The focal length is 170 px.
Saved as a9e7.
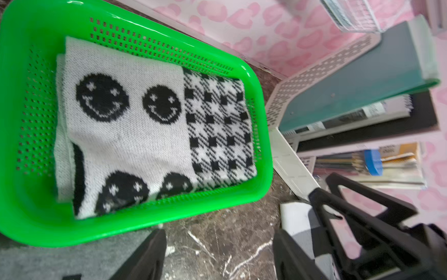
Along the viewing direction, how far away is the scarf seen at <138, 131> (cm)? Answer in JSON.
{"value_cm": 25.4}
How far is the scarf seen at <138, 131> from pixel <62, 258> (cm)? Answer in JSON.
{"value_cm": 18.0}
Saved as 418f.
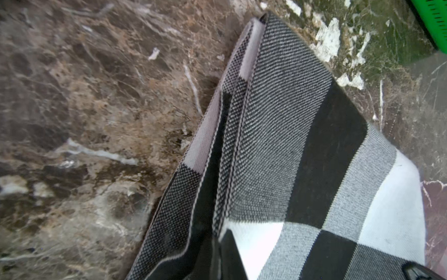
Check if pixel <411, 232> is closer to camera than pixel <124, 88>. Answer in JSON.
{"value": false}
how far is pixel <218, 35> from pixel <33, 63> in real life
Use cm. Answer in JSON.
{"value_cm": 11.1}
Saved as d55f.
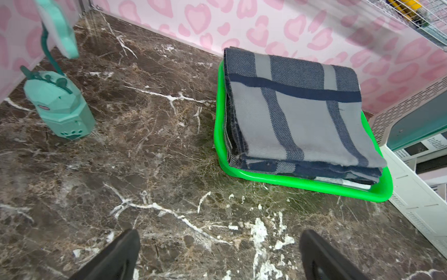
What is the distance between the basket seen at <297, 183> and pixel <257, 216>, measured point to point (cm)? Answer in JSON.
{"value_cm": 10.1}
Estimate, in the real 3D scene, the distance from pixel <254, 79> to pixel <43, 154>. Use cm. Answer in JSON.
{"value_cm": 36.1}
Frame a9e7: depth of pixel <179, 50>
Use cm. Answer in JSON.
{"value_cm": 28.4}
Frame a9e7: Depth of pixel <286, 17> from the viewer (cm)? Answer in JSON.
{"value_cm": 43.3}
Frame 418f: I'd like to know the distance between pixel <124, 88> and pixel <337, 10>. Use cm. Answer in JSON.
{"value_cm": 20.1}
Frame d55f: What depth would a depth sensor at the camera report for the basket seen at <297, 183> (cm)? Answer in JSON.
{"value_cm": 27.9}
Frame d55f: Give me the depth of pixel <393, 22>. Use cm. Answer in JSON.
{"value_cm": 44.6}
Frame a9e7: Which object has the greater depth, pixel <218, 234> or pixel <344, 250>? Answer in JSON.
{"value": "pixel <218, 234>"}
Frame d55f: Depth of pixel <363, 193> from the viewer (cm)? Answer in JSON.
{"value_cm": 30.8}
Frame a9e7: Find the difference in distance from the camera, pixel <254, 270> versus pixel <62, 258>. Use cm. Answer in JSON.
{"value_cm": 17.0}
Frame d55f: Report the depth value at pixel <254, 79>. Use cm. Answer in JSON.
{"value_cm": 30.4}
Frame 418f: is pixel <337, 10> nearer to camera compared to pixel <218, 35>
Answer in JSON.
{"value": false}
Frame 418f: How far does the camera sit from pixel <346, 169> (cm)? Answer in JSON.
{"value_cm": 16.6}
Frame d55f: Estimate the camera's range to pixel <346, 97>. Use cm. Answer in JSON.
{"value_cm": 35.5}
